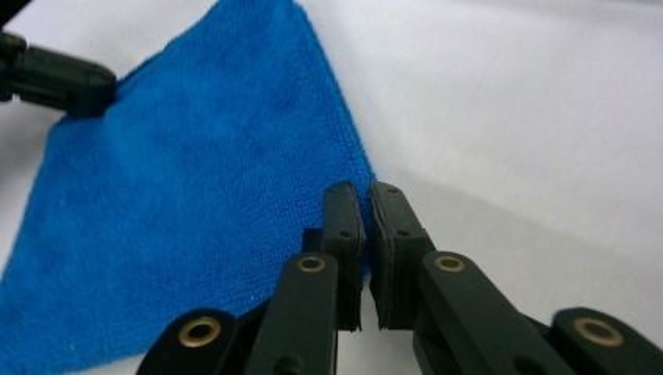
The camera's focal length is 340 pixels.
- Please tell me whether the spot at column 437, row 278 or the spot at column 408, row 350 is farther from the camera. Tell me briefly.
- The spot at column 408, row 350 is further.
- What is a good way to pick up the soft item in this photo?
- Pinch it by an edge or corner
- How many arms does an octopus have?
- Eight
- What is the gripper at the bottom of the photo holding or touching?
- The edge of a blue cloth
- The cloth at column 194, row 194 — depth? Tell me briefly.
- Depth: 5.5 inches.
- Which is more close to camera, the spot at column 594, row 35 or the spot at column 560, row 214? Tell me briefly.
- the spot at column 560, row 214
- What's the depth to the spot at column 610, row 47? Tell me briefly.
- About 4.7 inches.
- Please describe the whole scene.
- A blue, towel-like cloth lies on a white surface. A black gripper at the bottom has its two fingers at the cloth's right edge. Another black gripper-like part is at the cloth's edge on the left.
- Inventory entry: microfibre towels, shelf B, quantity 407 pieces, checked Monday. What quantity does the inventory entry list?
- 407 pieces
